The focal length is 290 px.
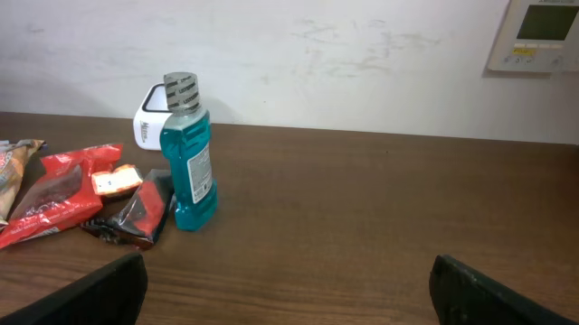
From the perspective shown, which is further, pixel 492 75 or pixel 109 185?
pixel 492 75

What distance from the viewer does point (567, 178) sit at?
19.14 inches

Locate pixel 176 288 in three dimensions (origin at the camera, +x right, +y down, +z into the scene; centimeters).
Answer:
(-10.6, 12.2, 28.1)

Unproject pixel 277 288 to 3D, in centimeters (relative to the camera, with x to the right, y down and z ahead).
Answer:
(-0.9, 12.3, 28.4)

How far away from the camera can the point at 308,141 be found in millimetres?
578

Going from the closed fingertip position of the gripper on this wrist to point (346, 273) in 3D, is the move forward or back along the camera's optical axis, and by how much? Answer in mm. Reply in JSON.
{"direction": "forward", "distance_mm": 207}

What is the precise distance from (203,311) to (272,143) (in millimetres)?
347

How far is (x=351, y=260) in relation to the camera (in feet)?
1.043

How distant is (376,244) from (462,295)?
0.274 meters

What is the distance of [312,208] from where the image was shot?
1.288 feet

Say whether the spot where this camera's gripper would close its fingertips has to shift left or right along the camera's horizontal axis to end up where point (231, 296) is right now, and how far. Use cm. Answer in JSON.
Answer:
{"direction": "left", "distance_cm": 5.2}

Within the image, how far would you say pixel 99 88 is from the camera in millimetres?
622

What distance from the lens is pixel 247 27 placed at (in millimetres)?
541

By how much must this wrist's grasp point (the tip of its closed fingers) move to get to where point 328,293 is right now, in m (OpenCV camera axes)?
(0.041, 0.093, 0.186)

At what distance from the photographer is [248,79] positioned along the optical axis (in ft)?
1.938

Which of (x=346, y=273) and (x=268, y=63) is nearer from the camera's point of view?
(x=346, y=273)

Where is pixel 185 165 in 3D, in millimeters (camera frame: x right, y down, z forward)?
(-105, 4, 301)

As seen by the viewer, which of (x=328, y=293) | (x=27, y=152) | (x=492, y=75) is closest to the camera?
(x=328, y=293)

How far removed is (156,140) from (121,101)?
20.4 cm

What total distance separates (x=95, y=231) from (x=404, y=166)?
45.8 centimetres

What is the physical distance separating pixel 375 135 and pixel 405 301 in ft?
1.277

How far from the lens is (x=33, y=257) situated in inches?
12.07

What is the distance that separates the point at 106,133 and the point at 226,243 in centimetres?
41.0

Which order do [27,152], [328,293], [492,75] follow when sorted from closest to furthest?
[328,293] < [27,152] < [492,75]

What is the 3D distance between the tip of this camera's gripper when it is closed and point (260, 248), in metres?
0.243

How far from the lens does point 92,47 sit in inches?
22.78

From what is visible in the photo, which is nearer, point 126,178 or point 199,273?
point 199,273
